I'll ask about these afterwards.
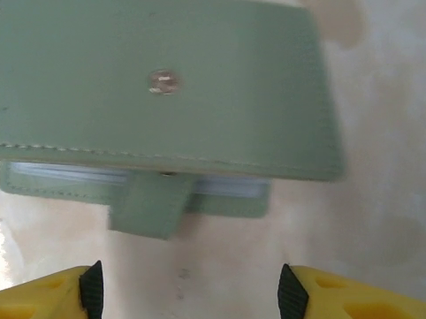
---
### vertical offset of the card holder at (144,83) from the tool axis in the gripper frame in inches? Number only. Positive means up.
1.9

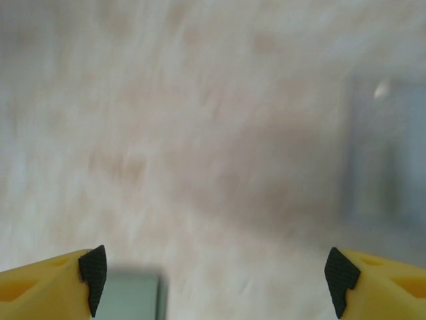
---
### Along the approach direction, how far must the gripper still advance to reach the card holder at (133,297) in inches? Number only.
3.2

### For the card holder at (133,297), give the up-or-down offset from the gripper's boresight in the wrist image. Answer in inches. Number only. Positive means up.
-5.0

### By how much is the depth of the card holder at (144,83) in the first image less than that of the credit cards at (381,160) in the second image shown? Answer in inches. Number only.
4.4

